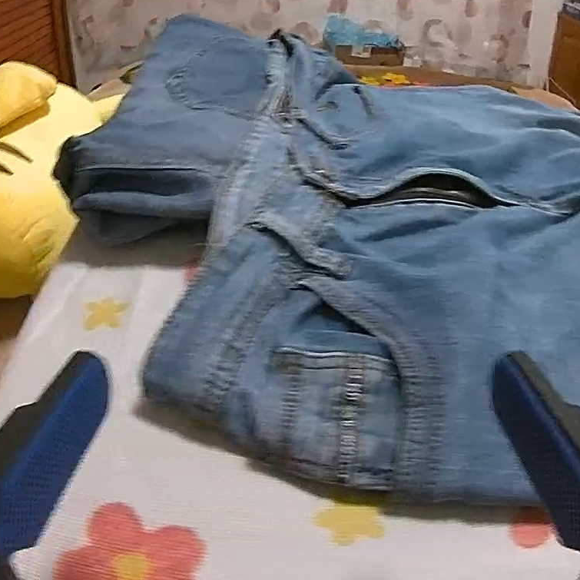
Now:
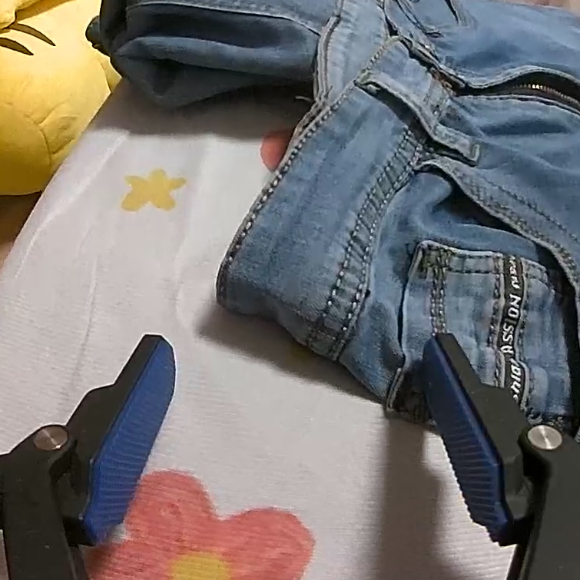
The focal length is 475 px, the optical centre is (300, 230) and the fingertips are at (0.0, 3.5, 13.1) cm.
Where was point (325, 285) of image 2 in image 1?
[203, 381]
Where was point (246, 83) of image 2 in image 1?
[170, 223]
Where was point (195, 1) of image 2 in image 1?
[123, 163]
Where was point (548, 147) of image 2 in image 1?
[421, 246]
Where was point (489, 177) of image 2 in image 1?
[353, 287]
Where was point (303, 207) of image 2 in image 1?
[191, 330]
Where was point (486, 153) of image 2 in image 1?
[355, 265]
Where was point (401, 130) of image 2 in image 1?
[279, 258]
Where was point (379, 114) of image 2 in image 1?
[261, 248]
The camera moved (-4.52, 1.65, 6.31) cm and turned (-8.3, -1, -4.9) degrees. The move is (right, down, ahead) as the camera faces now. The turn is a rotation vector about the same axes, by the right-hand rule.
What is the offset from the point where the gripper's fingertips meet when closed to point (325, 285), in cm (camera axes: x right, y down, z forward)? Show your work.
In image 1: (203, 381)
Lens distortion: small
Without the rotation = (203, 381) rotated by (8.3, 1, 4.9) degrees = (205, 300)
Shift in x = 205 - 325 = -120 px
Pixels from centre = 205 - 300 = -95 px
Depth = (focal length * move right - pixels from centre * move ahead) / shift = (475 * (-4.52) - (-95) * 6.31) / (-120) = (-2147 - (-599.45)) / (-120) = -1547.55 / (-120) = 12.9 cm
Right of the camera = (x - centre x) * depth / focal length = (325 - 300) * 12.9 / 475 = 0.7 cm
Down from the camera = (y - centre y) * depth / focal length = (285 - 230) * 12.9 / 475 = 1.5 cm
From the fingertips = (right, down, depth) - fingertips = (0.7, 1.5, 12.9) - (0.0, 3.5, 13.1) = (0.7, -2.0, -0.2) cm
Between the fingers? no
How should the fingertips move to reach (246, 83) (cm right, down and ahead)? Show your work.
In image 1: (170, 223)
Lens distortion: small
Without the rotation = (170, 223) rotated by (8.3, 1, 4.9) degrees = (181, 143)
Shift in x = 181 - 246 = -65 px
Pixels from centre = 181 - 300 = -119 px
Depth = (focal length * move right - pixels from centre * move ahead) / shift = (475 * (-4.52) - (-119) * 6.31) / (-65) = (-2147 - (-750.89)) / (-65) = -1396.11 / (-65) = 21.5 cm
Right of the camera ~ -2.6 cm
Down from the camera ~ -6.9 cm
From the fingertips = (right, down, depth) - fingertips = (-2.6, -6.9, 21.5) - (0.0, 3.5, 13.1) = (-2.6, -10.4, 8.4) cm
Between the fingers? no
